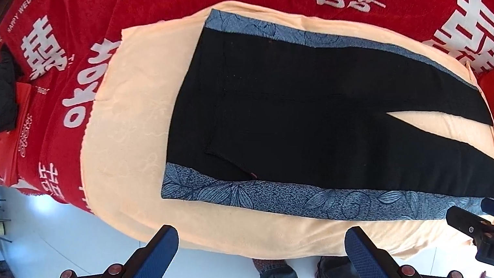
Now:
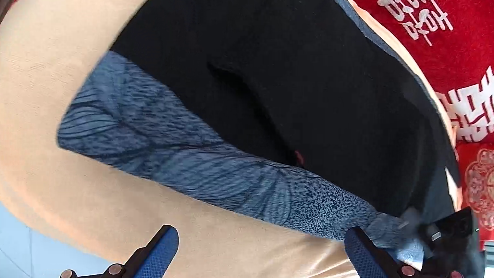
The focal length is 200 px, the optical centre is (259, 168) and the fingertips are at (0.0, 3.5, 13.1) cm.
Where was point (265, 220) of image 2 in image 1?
[244, 207]
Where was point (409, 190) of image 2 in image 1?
[362, 164]
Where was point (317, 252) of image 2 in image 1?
[298, 220]
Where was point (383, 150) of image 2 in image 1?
[320, 147]
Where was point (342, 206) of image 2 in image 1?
[280, 193]
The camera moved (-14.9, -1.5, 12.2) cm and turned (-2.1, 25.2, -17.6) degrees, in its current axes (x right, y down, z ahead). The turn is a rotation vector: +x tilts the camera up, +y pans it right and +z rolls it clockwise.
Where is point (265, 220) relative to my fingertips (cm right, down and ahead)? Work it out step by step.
Same point in image 1: (244, 207)
Lens distortion: small
Corrected for the turn = (244, 207) rotated by (2.1, -25.2, 17.6) degrees = (135, 183)
Shift in x = 135 − 265 = -130 px
Pixels from centre = 135 − 259 = -124 px
Depth = (focal length × move right − pixels from centre × move ahead) / shift = (200 × (-14.9) − (-124) × 12.2) / (-130) = (-2980 − (-1512.8)) / (-130) = -1467.2 / (-130) = 11.3 cm
Right of the camera = (x − centre x) × depth / focal length = (265 − 259) × 11.3 / 200 = 0.3 cm
Down from the camera = (y − centre y) × depth / focal length = (220 − 168) × 11.3 / 200 = 2.9 cm
Offset = (right, down, depth) − fingertips = (0.3, 2.9, 11.3) − (0.0, 3.5, 13.1) = (0.3, -0.6, -1.8) cm
Between the fingers? yes
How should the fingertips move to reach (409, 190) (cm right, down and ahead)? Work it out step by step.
Same point in image 1: (362, 164)
Lens distortion: too large to triangulate
Estimated depth ≈ 18.3 cm
Right of the camera ≈ 17.2 cm
Down from the camera ≈ 2.5 cm
Offset = (right, down, depth) − fingertips = (17.2, 2.5, 18.3) − (0.0, 3.5, 13.1) = (17.2, -1.0, 5.2) cm
Between the fingers? no
